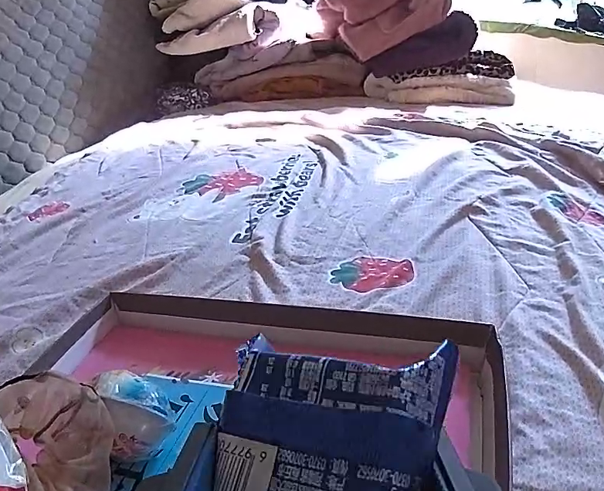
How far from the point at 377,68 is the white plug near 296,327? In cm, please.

Not visible.

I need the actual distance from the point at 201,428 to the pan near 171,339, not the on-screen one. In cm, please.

No pan in view.

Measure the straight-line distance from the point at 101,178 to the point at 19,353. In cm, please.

43.5

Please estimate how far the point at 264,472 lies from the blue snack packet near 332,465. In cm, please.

1.7

